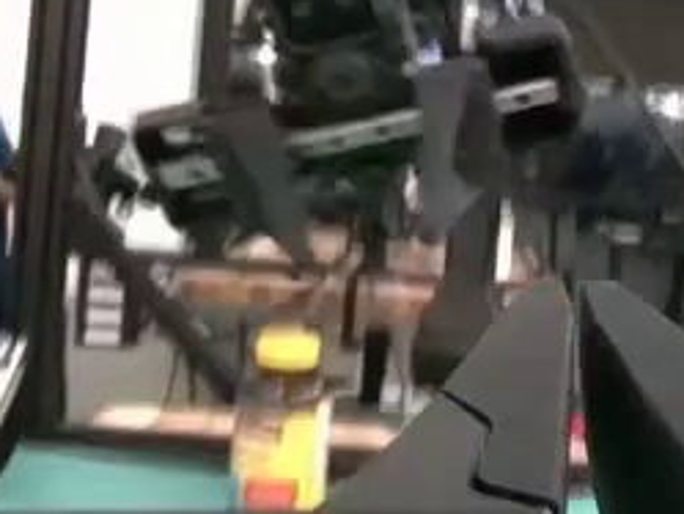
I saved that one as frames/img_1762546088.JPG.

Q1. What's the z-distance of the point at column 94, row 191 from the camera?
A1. 80.4 cm

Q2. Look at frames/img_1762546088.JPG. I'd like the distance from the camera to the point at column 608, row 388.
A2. 8.8 cm

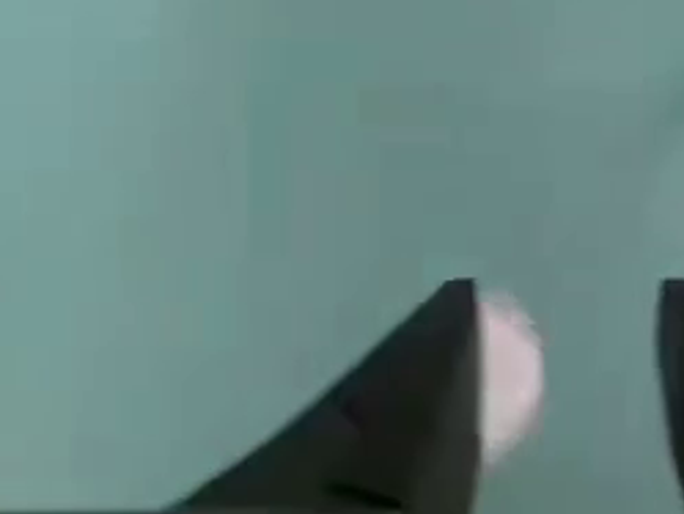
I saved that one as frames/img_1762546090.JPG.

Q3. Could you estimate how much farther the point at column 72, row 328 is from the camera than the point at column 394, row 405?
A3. 17.3 cm

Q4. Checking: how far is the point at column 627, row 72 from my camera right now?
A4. 28.4 cm

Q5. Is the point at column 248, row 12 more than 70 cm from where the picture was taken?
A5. no

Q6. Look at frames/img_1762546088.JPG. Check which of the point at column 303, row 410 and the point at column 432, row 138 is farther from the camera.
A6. the point at column 303, row 410

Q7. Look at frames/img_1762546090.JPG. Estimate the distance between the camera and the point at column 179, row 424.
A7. 24.1 cm

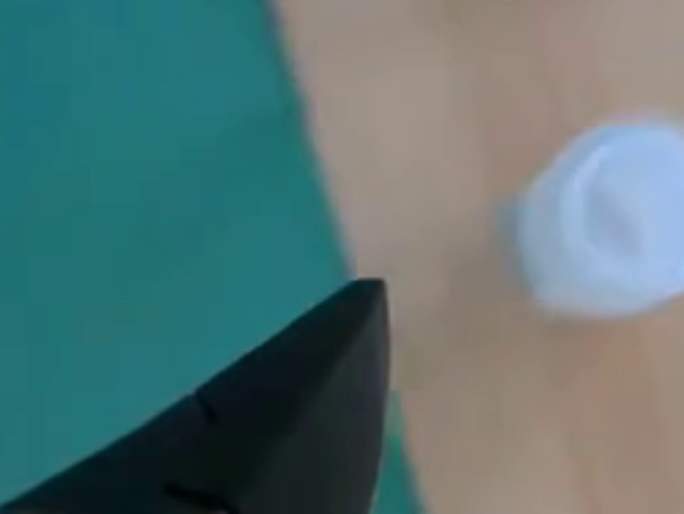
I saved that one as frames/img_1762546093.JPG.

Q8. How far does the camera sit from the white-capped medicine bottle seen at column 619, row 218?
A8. 14.7 cm

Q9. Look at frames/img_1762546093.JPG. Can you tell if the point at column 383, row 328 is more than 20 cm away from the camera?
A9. no

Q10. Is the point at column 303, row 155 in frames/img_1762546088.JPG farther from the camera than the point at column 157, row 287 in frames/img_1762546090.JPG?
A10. yes

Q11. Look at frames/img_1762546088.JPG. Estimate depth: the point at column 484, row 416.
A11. 7.1 cm

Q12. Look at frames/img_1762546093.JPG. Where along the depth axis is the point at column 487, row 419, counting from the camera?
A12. 19.7 cm

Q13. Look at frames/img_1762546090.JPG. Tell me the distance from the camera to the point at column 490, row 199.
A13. 26.6 cm

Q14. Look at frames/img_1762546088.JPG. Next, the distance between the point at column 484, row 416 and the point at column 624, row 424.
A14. 1.8 cm

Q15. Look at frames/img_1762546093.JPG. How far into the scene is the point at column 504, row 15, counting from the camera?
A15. 21.2 cm

